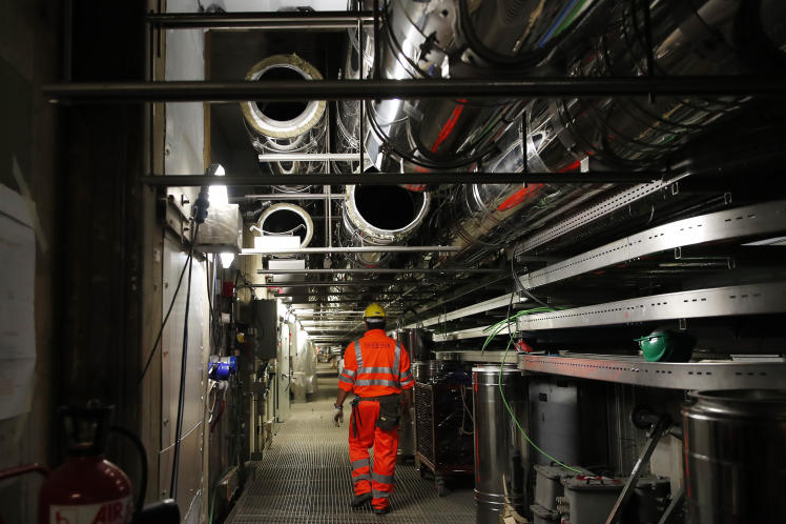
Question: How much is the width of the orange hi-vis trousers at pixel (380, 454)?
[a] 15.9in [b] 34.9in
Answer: a

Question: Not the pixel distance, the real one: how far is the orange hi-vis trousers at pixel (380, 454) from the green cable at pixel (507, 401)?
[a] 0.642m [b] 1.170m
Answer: b

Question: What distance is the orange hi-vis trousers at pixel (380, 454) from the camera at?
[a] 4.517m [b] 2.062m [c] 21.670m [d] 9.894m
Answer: a

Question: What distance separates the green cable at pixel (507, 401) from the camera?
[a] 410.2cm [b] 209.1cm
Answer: a

